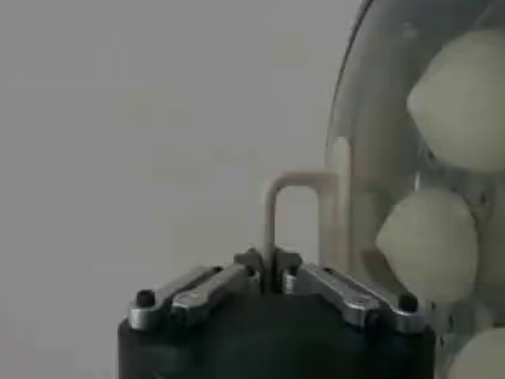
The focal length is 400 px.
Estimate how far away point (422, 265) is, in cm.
26.2
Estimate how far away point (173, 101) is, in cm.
45.2
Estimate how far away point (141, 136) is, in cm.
44.6
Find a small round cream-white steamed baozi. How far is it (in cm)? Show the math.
Location: (426, 235)
Opposite edges: (393, 272), (474, 223)
Size in pixels = √((474 - 393)² + (272 - 223)²) = 95 px
Real size ≈ 6.2 cm
Distance from the camera = focal length × real size / size in pixels = 400 × 6.2 / 95 = 26.1 cm
